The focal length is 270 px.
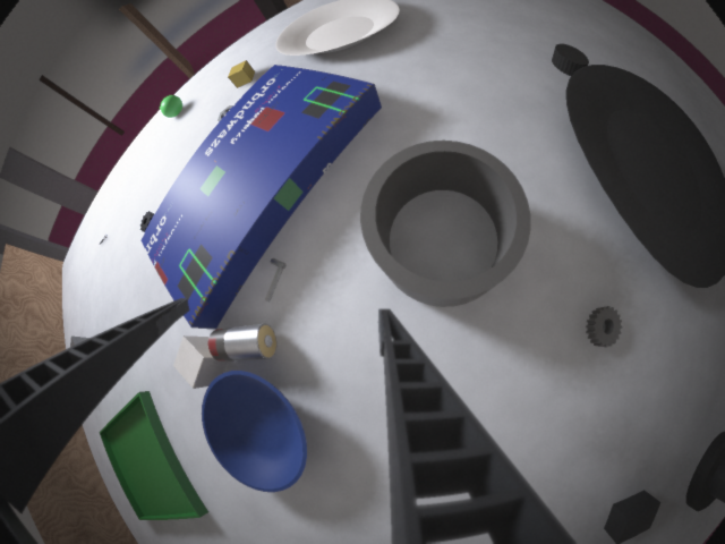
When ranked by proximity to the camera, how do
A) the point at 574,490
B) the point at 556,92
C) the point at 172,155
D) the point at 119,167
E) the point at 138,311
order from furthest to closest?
the point at 119,167, the point at 172,155, the point at 138,311, the point at 556,92, the point at 574,490

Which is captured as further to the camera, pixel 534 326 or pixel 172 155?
pixel 172 155

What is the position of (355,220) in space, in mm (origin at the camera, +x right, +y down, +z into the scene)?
(-5, -38, 199)

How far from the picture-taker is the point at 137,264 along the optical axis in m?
0.270

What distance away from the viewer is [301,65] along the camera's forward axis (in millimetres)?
266

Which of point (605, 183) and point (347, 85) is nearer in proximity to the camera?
point (605, 183)

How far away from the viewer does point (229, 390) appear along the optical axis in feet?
0.598

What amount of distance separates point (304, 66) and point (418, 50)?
13.9 centimetres

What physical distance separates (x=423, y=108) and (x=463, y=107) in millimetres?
37

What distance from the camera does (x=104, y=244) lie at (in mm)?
319

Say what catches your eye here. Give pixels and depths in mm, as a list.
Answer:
- bowl [254,431]: 181 mm
- block [197,362]: 175 mm
- box [250,183]: 195 mm
- gear [610,328]: 129 mm
- battery [242,342]: 174 mm
- hex key [275,278]: 202 mm

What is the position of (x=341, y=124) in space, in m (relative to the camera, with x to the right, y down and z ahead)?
(-0.016, -0.116, 0.192)

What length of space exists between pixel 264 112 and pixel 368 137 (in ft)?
0.337

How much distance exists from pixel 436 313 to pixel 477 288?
0.172 feet

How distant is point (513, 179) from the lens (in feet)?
0.418

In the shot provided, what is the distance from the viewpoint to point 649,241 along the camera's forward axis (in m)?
0.118

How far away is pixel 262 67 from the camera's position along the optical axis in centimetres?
29.0

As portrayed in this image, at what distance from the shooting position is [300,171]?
0.192 m
